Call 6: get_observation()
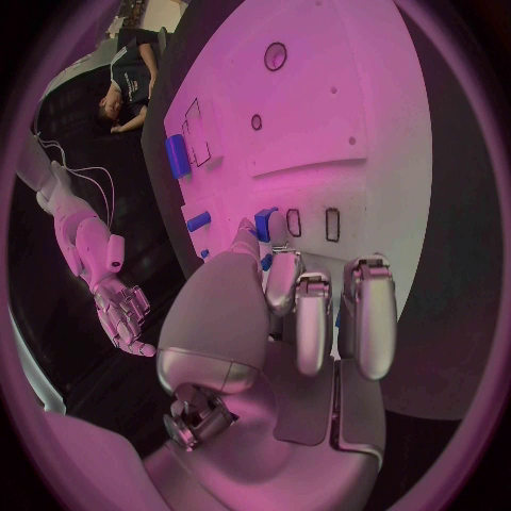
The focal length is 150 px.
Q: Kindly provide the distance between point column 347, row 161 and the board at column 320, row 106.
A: Around 0.038 meters.
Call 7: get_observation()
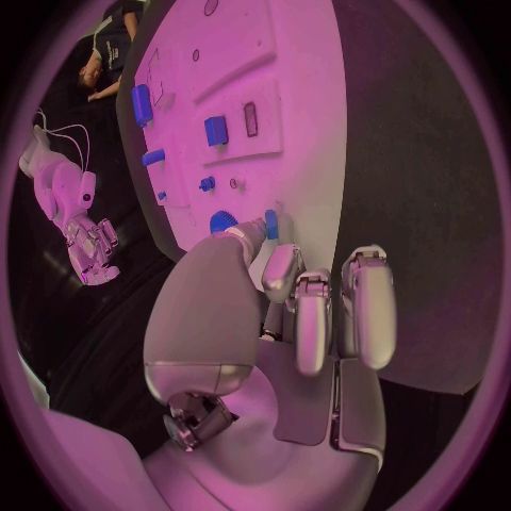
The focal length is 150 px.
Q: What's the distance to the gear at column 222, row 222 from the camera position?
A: Around 0.188 meters.
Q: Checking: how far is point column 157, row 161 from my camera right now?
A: Around 0.185 meters.
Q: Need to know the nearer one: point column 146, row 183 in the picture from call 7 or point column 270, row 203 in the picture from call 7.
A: Point column 270, row 203 in the picture from call 7.
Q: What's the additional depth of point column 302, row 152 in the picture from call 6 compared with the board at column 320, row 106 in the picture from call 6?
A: Around 0.024 meters.
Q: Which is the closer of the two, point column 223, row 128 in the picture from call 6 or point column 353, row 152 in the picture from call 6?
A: Point column 353, row 152 in the picture from call 6.
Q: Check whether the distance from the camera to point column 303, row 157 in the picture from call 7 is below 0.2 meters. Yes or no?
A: Yes.
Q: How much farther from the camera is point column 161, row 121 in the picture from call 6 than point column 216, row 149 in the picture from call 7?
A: 0.104 meters.
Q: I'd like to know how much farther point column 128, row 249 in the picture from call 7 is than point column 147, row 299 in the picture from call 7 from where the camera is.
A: Around 0.193 meters.
